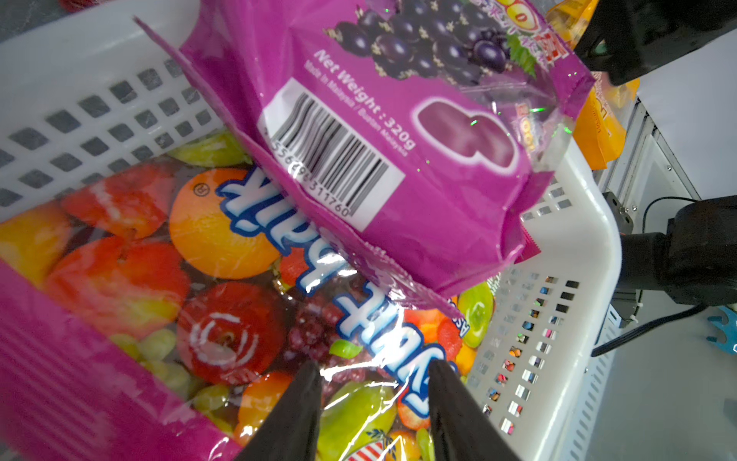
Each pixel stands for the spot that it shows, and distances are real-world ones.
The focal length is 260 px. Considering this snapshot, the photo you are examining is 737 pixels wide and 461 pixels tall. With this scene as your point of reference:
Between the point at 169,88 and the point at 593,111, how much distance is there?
1.232 ft

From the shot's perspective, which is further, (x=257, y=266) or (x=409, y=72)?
(x=257, y=266)

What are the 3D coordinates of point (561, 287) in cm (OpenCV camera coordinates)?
(14.0, 4.2, 19.1)

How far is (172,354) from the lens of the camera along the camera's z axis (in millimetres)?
104

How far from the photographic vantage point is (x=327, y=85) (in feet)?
0.262

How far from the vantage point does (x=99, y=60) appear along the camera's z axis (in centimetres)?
8.8

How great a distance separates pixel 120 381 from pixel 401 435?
0.129 meters

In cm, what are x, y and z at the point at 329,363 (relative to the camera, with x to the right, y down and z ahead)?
(-2.0, 6.2, 12.5)

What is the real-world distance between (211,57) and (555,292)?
237 millimetres

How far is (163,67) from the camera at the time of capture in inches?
4.08

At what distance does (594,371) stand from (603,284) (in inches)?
9.04

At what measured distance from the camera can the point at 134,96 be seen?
103 mm

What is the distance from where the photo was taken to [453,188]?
0.262ft

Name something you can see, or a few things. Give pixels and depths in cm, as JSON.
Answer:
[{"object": "fruit bag", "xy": [160, 279], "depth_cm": 10.2}, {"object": "basket", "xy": [577, 247], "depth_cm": 20.0}, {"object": "grape bag", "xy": [399, 120], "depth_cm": 8.2}]

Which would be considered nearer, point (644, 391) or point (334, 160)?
point (334, 160)

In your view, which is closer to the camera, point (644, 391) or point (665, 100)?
point (644, 391)

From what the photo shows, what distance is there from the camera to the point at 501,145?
8.9 cm

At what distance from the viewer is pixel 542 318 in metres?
0.183
